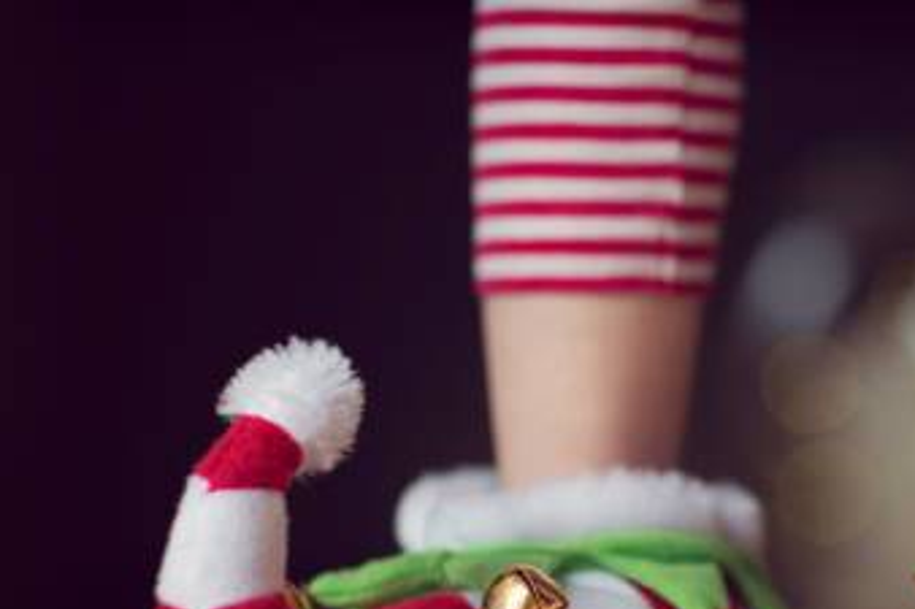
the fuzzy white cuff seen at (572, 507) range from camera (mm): 993
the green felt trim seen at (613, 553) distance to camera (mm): 986
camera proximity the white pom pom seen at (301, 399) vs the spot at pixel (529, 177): white pom pom seen at (301, 399)
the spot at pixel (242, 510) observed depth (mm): 889
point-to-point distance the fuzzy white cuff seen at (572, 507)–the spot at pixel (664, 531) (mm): 28
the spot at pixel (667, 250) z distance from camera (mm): 1045
